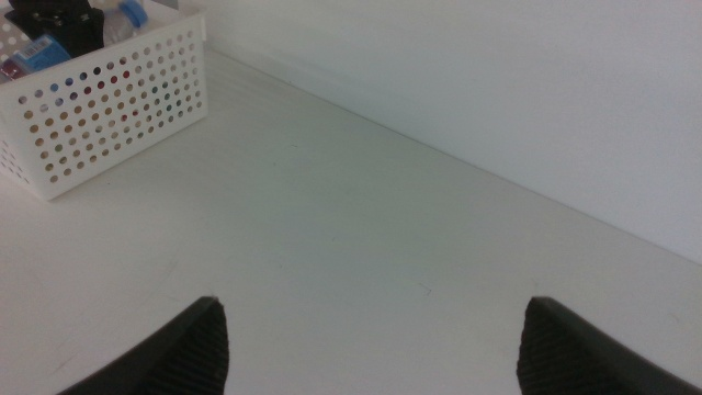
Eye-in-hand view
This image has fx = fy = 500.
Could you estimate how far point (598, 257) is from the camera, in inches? 20.5 in
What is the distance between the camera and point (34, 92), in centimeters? 46.5 cm
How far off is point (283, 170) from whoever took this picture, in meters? 0.611 m
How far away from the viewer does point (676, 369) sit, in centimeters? 42.2 cm
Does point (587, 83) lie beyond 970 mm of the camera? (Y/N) N
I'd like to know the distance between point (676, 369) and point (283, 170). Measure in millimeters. 444 mm
